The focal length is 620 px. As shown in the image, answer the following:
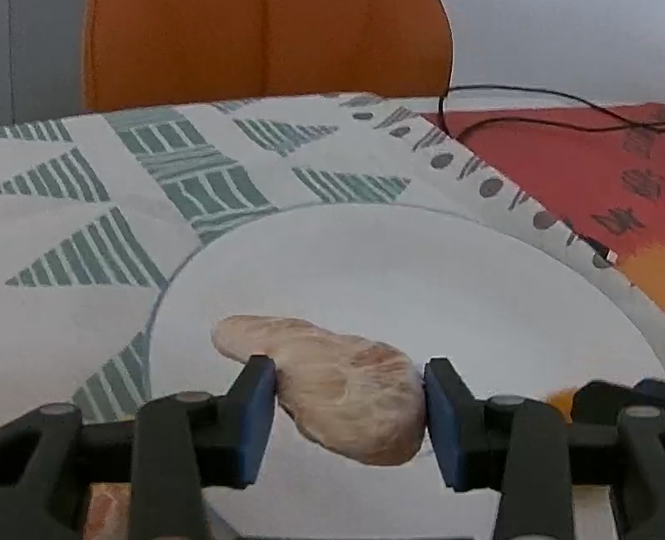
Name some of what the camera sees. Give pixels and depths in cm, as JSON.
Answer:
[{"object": "peeled citrus segment", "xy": [351, 390], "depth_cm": 13.5}, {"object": "white plate", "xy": [527, 269], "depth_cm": 28.9}]

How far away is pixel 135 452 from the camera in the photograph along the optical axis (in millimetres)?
85

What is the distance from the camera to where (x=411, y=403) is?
0.429 ft

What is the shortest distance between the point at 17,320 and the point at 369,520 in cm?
16.5

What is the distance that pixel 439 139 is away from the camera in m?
0.441

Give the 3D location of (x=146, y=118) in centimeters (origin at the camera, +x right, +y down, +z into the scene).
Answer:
(-13.3, -10.6, 41.9)

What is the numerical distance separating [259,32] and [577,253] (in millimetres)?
508

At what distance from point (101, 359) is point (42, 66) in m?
1.457

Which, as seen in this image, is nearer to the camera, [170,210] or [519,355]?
[519,355]

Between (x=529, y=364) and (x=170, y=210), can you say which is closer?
(x=529, y=364)

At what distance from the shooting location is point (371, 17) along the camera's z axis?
0.736 m

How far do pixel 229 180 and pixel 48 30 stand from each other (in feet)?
4.335

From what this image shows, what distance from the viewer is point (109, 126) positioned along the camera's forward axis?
0.403 metres

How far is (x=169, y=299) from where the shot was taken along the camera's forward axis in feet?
0.731

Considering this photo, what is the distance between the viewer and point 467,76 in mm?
1084

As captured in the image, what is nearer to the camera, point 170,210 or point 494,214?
point 170,210

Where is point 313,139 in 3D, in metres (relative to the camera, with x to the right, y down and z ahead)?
(-0.014, -0.092, 0.432)

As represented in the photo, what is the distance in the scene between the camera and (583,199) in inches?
17.55
